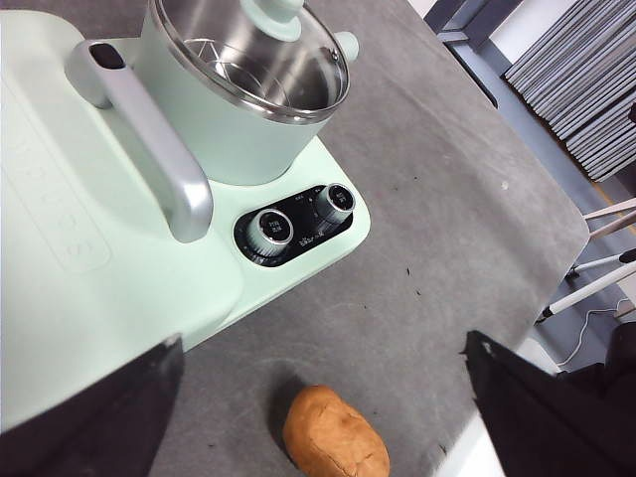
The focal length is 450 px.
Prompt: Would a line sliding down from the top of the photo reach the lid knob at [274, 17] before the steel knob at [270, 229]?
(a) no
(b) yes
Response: (b)

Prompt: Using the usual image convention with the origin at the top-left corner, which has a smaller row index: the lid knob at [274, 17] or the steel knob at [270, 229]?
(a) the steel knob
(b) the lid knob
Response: (b)

